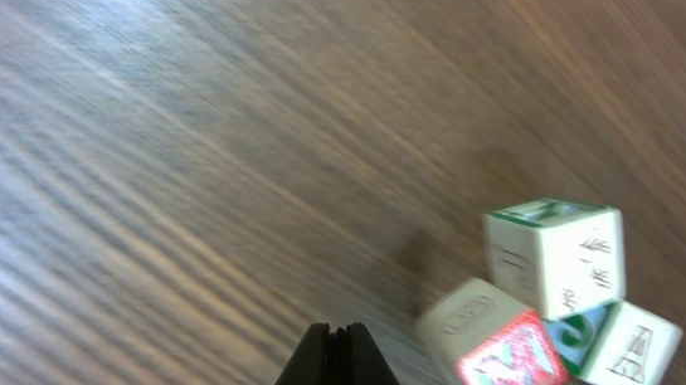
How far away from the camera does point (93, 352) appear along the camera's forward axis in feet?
0.396

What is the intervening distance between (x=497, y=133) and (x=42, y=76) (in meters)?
0.141

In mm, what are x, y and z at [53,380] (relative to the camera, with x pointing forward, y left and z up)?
(119, 86, -56)

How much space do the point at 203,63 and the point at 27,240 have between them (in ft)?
0.231

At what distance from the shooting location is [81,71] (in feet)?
0.366

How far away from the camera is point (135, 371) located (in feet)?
0.407

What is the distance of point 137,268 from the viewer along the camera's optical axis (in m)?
0.121

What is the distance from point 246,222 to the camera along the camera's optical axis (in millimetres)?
127

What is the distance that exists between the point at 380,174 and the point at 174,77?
2.72 inches

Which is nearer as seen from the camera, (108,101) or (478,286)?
(108,101)

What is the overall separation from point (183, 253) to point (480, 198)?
10.1cm

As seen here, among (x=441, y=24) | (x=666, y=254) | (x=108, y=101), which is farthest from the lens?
(x=666, y=254)

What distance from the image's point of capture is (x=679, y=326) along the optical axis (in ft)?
0.583

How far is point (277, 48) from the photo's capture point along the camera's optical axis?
0.124 m

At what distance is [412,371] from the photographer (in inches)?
5.81

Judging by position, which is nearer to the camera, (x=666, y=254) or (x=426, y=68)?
(x=426, y=68)

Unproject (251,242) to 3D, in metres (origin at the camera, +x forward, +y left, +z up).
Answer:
(0.128, 0.029, -0.016)

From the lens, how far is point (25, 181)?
11.1 centimetres

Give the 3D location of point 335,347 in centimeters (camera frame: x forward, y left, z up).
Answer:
(8.4, 0.2, -3.2)

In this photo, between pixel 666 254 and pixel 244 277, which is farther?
pixel 666 254

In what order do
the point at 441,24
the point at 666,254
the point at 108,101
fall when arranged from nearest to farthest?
the point at 108,101, the point at 441,24, the point at 666,254

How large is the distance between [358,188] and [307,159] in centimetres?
1.9

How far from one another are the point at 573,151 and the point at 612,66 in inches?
1.39
